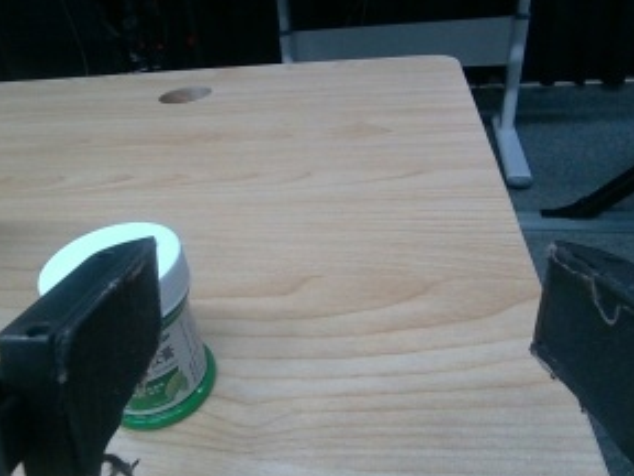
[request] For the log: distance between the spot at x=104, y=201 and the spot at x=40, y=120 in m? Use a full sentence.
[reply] The straight-line distance between the spot at x=104, y=201 and the spot at x=40, y=120 is 0.201 m.
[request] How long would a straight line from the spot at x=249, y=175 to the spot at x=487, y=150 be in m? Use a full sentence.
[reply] A straight line from the spot at x=249, y=175 to the spot at x=487, y=150 would be 0.145 m long.
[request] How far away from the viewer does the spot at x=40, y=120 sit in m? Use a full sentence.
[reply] Relative to the camera, the spot at x=40, y=120 sits at a depth of 0.418 m.
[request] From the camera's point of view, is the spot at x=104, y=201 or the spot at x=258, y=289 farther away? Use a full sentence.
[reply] Seen from the camera, of the spot at x=258, y=289 and the spot at x=104, y=201 the further one is the spot at x=104, y=201.
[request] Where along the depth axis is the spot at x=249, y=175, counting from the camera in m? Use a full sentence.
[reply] From the viewpoint of this photo, the spot at x=249, y=175 is 0.294 m away.
